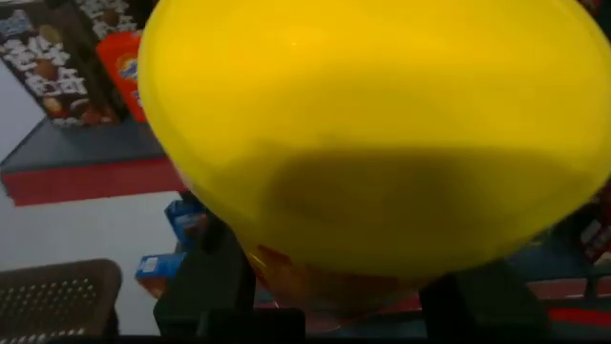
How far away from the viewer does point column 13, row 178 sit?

Somewhere near 357 millimetres.

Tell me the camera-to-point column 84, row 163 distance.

About 353 millimetres from the camera.

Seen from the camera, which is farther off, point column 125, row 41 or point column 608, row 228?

That would be point column 608, row 228.

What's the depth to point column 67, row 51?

The camera is 332 millimetres from point column 67, row 51.

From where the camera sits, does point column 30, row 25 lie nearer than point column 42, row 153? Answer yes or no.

Yes

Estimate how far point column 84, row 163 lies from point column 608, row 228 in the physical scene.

About 881 millimetres, straight-line.

